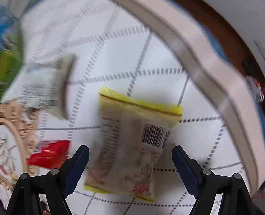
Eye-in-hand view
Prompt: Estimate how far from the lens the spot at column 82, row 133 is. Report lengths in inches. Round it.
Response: 5

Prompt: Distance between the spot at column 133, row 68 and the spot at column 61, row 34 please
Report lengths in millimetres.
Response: 109

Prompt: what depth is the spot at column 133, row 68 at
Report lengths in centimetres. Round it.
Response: 11

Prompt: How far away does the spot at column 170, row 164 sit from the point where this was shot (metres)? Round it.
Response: 0.11

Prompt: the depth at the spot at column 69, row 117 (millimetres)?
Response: 120

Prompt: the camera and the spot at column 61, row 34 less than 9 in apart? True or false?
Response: true

